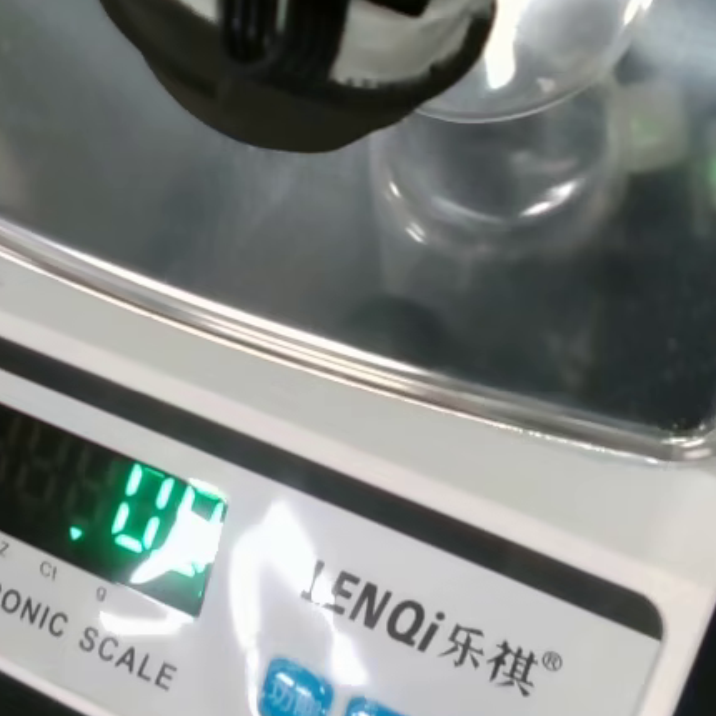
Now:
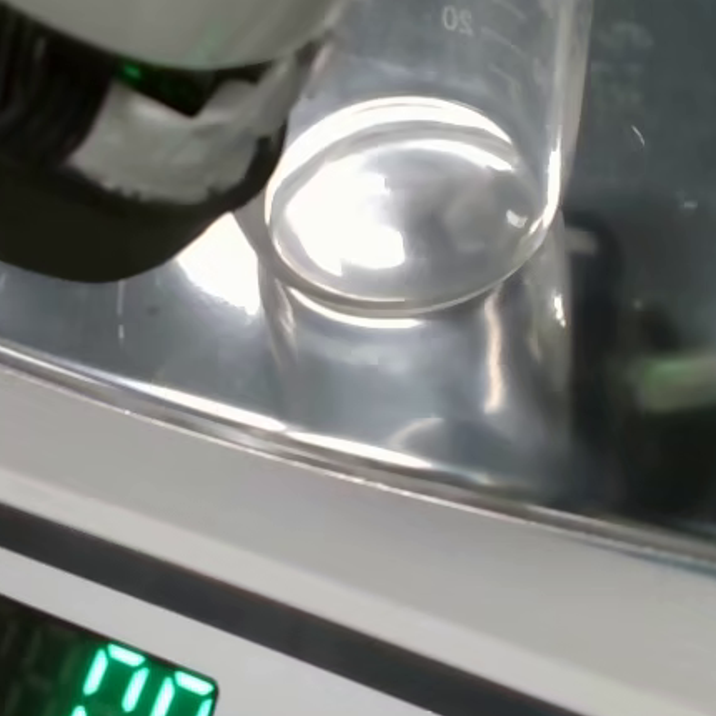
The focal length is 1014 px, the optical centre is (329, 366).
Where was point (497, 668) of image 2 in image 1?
[432, 492]
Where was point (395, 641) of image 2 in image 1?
[358, 470]
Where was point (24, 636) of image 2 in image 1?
[75, 449]
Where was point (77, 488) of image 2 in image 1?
[105, 341]
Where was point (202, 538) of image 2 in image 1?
[208, 386]
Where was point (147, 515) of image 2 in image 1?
[163, 366]
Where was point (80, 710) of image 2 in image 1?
[124, 505]
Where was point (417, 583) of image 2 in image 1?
[375, 429]
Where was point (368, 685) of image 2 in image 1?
[338, 500]
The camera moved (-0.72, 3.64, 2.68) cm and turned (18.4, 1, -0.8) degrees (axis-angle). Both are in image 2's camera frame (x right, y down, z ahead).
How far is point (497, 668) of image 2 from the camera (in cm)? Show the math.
Match in image 1: (432, 492)
Lens distortion: small
Corrected for the turn = (432, 492) rotated by (-18.4, -1, 0.8) degrees = (419, 850)
Disparity in y = 850 − 668 = 182 px
Pixels from centre = 850 − 366 = 484 px
Depth = (focal length × move down − pixels from centre × move ahead) ÷ disparity = (1014 × 3.64 − 484 × 2.68) ÷ 182 = (3690.96 − 1297.12) ÷ 182 = 2393.84 ÷ 182 = 13.2 cm
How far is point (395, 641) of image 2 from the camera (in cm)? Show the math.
Match in image 1: (358, 470)
Lens distortion: small
Corrected for the turn = (358, 470) rotated by (-18.4, -1, 0.8) degrees = (338, 823)
Disparity in y = 823 − 641 = 182 px
Pixels from centre = 823 − 366 = 457 px
Depth = (focal length × move down − pixels from centre × move ahead) ÷ disparity = (1014 × 3.64 − 457 × 2.68) ÷ 182 = (3690.96 − 1224.76) ÷ 182 = 2466.2 ÷ 182 = 13.6 cm
